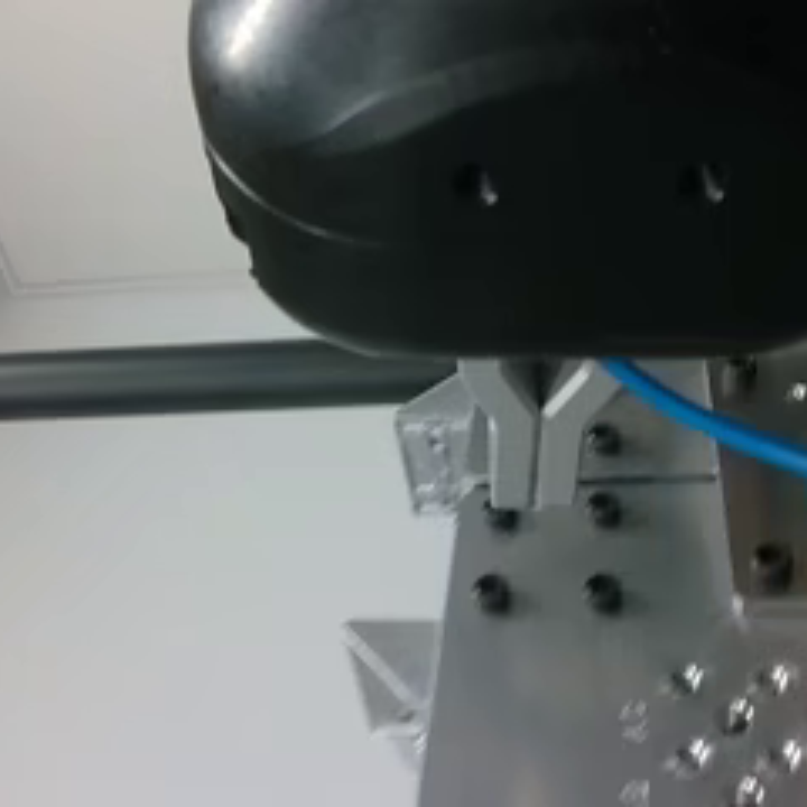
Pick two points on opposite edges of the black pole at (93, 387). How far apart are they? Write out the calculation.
True size ≈ 2.8 cm
Edges: (92, 350), (94, 414)
Apparent size = √((94 − 92)² + (414 − 350)²) = 64 px
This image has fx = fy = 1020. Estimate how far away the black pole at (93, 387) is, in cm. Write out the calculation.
Distance = focal length × true size ÷ apparent size = 1020 × 2.8 ÷ 64 = 44.6 cm
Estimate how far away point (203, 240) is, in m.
1.660
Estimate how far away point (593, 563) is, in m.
0.279
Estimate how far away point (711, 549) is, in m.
0.276
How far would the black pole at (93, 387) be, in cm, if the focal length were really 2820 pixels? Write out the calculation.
Distance = focal length × true size ÷ apparent size = 2820 × 2.8 ÷ 64 = 123.4 cm
